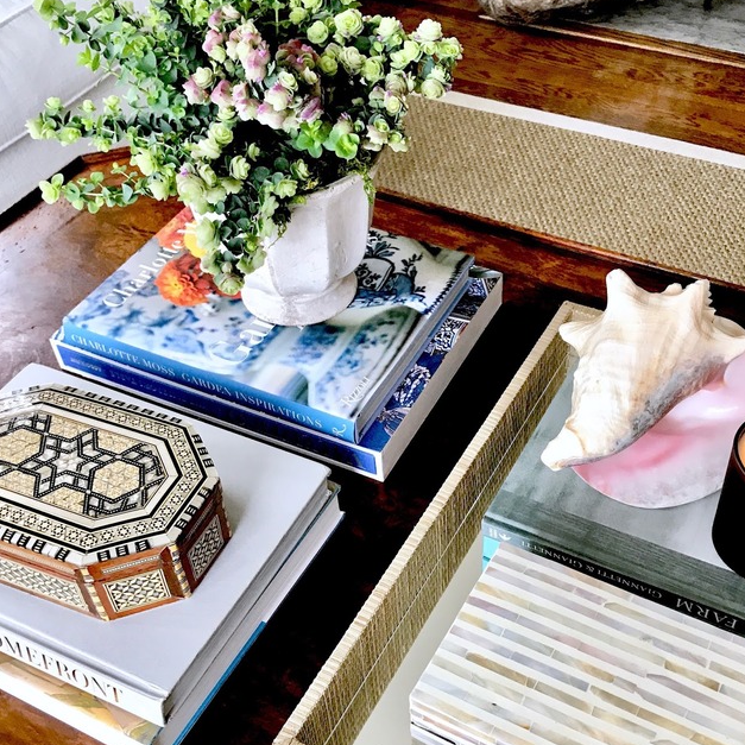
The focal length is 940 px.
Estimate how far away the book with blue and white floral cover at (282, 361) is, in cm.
70.1
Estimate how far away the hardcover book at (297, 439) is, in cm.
70.1
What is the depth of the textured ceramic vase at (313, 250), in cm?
65.9
